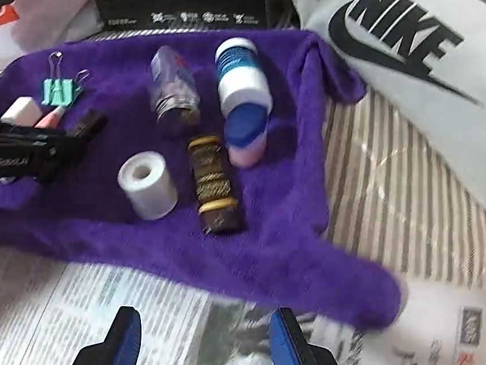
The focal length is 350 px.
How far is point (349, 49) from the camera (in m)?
0.23
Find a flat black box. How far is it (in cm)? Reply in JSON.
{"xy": [90, 123], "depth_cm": 26.5}
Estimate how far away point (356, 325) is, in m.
0.16
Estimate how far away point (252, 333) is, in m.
0.17
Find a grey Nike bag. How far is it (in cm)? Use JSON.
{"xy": [472, 27], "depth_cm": 13.0}
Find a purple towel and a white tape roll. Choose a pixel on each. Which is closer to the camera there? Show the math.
Purple towel: at (278, 250), depth ≈ 15.6 cm
White tape roll: at (147, 185), depth ≈ 19.5 cm
Compare the depths: 15.6 < 19.5
Closer to the camera: purple towel
